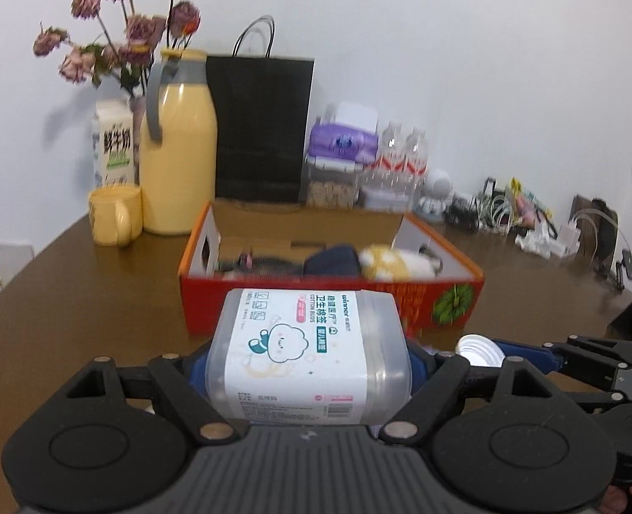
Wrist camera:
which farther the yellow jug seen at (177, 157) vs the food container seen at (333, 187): food container
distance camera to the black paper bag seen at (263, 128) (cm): 57.7
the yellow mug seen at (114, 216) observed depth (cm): 40.4
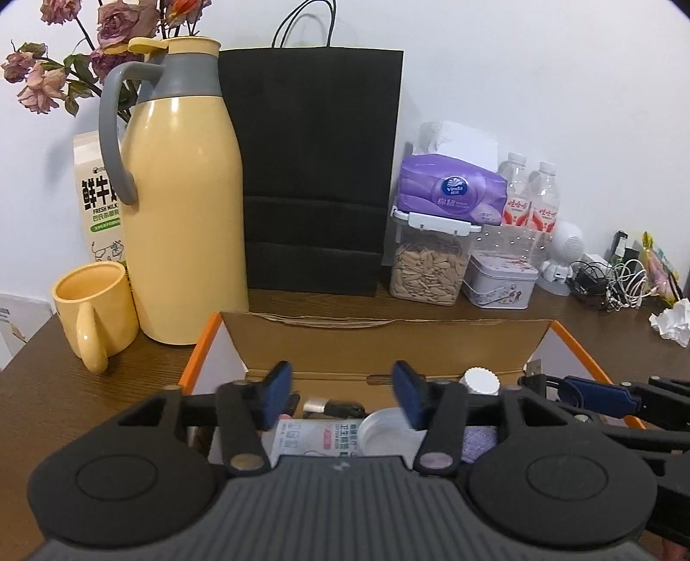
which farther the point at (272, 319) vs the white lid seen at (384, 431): point at (272, 319)
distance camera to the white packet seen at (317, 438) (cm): 15.7
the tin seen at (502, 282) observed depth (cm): 42.0
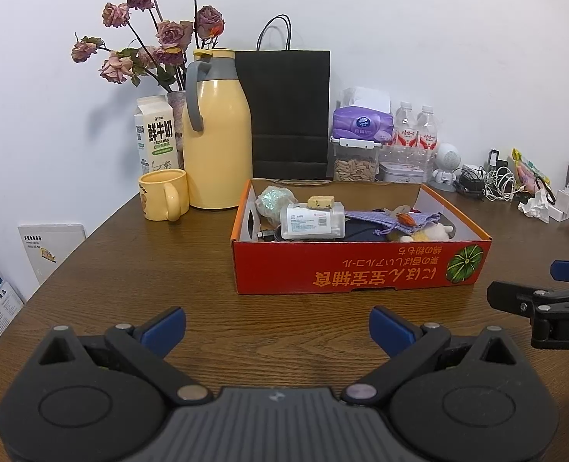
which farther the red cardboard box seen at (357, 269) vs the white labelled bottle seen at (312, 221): white labelled bottle
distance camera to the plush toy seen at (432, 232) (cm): 37.7
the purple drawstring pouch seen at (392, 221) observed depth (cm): 36.1
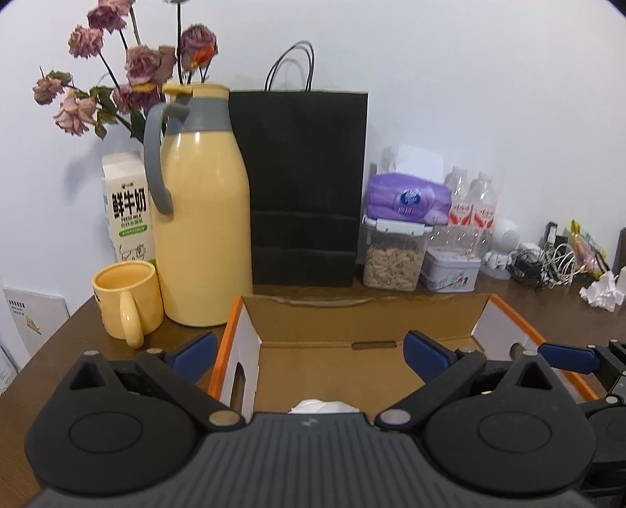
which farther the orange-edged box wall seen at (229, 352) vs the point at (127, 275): point at (127, 275)
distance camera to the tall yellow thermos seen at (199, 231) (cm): 32.4
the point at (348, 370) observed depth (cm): 31.1
